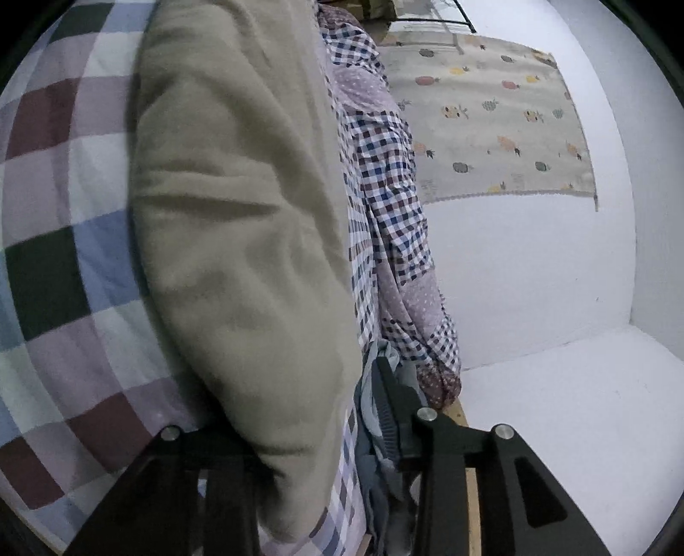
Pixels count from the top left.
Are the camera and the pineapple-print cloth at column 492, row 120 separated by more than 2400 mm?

No

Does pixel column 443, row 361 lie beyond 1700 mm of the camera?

No

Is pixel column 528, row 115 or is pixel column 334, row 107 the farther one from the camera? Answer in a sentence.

Pixel column 528, row 115 is farther.

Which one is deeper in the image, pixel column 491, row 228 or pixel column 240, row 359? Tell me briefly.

Pixel column 491, row 228, by depth.

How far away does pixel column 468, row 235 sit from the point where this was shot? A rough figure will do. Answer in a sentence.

I'd say 1313 mm.

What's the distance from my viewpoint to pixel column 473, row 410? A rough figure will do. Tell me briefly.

1157 mm.

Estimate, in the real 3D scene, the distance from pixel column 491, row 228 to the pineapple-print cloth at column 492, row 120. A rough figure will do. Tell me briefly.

Looks like 683 mm.

